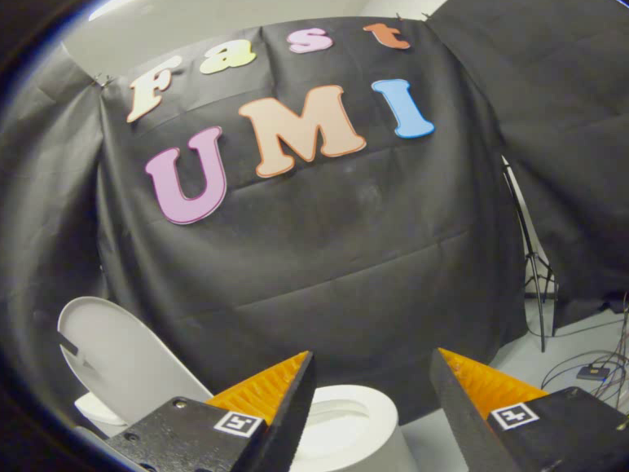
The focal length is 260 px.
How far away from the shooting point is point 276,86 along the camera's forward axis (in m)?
0.78

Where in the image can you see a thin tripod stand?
(536,280)

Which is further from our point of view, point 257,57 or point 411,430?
point 257,57

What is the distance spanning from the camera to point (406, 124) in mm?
762

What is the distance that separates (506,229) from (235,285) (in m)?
0.95

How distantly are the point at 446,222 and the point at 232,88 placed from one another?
36.46 inches

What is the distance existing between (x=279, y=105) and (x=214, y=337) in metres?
0.84

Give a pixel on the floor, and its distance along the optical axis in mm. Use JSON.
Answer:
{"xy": [570, 346], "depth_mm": 449}

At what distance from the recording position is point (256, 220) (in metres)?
0.72

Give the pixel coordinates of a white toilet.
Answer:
(352, 447)

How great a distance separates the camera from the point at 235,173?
743 millimetres

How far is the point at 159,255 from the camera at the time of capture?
0.71 meters

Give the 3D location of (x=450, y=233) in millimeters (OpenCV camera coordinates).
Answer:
(405, -9, 716)

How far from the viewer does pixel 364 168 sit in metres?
0.74

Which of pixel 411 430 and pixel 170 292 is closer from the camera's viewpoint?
pixel 411 430

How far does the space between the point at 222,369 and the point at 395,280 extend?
621mm

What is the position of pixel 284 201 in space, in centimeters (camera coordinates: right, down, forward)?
(-8.5, -10.8, 72.7)

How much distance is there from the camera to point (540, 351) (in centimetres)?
54.0

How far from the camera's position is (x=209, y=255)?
714mm
